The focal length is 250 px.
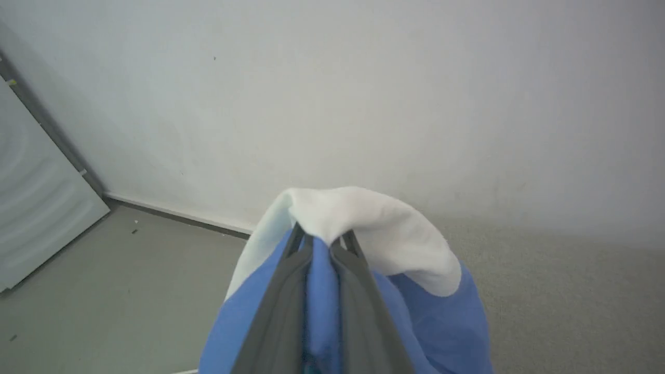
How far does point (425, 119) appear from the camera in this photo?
0.429 m

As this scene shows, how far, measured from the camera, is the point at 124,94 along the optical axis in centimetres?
75.2

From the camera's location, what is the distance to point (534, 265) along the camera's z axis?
297 millimetres

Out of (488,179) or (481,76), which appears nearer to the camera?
(481,76)

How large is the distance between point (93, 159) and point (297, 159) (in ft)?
4.058

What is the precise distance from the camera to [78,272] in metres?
0.944

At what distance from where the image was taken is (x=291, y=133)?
0.573m

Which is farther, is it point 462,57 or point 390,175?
point 390,175

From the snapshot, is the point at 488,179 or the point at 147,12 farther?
the point at 147,12

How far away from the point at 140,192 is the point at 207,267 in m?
0.624

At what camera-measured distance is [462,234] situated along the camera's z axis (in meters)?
0.357

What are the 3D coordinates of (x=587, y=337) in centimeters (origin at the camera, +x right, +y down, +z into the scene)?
(24.0, 13.0, 22.4)

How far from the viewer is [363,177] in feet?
1.854

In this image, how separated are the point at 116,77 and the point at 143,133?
18.4 cm

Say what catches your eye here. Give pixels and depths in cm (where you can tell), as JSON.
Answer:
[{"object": "garment", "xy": [385, 239]}, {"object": "grey floor", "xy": [130, 281], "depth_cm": 87.9}, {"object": "pale panel", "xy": [37, 207]}]

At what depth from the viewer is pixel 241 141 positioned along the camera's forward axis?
25.99 inches

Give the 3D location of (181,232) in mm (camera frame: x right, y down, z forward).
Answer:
(-637, 142, 1066)

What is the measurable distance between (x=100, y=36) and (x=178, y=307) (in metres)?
0.794
